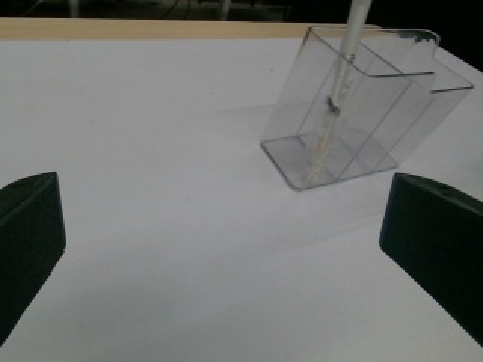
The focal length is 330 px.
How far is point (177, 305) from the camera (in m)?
0.180
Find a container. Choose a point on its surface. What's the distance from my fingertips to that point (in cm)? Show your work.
Where the fingertips would meet: pixel (230, 187), depth ≈ 11.2 cm
Container: pixel (364, 113), depth ≈ 21.0 cm
Forward = object depth - fingertip depth = 21.0 - 11.2 = 9.8 cm
Right of the fingertips ≈ 9.5 cm
Down from the fingertips ≈ -4.5 cm
Total distance = √(forward² + right² + down²) = √(9.8² + 9.5² + (-4.5)²) = 14.4 cm
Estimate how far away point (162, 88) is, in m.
0.318
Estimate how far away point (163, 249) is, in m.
0.202
